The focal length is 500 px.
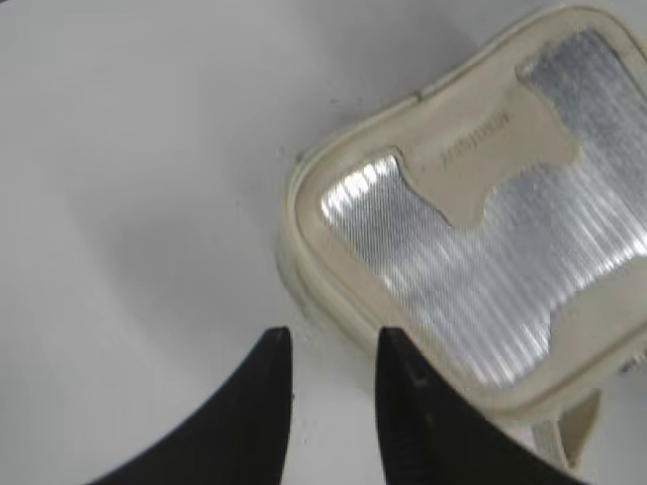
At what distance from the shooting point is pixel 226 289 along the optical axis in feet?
1.190

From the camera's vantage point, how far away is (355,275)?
224mm

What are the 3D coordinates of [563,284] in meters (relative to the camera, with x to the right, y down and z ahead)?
(0.113, 0.027, 0.236)

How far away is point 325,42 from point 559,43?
0.671 feet

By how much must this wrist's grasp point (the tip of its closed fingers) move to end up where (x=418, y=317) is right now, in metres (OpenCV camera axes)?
(0.040, 0.007, 0.107)

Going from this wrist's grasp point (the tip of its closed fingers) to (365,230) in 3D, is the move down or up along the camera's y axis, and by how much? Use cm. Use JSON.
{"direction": "up", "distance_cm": 3.3}

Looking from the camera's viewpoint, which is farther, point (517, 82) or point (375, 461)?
point (375, 461)

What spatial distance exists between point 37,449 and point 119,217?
163 mm

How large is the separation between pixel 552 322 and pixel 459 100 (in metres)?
0.116

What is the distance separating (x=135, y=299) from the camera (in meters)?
0.358

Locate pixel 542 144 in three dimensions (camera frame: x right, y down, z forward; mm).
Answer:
(110, -41, 252)

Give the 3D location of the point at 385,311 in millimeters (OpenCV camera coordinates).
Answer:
(28, 38, 222)

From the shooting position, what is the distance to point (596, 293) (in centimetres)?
23.5

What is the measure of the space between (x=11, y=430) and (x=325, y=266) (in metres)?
0.263

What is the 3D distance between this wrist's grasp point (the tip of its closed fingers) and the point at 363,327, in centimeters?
10.2

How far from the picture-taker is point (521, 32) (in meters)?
0.261

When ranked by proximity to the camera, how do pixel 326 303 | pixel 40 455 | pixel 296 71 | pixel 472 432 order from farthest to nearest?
1. pixel 296 71
2. pixel 40 455
3. pixel 326 303
4. pixel 472 432

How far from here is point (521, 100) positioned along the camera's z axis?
0.842 feet

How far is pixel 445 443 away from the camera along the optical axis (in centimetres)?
7.2

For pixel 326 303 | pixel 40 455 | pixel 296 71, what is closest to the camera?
pixel 326 303

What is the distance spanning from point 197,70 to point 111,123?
0.262 feet

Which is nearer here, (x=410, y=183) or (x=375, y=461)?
(x=410, y=183)

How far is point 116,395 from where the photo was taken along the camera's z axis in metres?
0.341

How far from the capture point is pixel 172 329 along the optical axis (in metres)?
0.354

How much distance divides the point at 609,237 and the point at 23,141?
0.399m

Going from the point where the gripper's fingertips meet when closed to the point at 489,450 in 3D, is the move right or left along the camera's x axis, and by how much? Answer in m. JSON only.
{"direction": "right", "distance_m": 0.021}

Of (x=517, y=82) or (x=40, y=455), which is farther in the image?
(x=40, y=455)
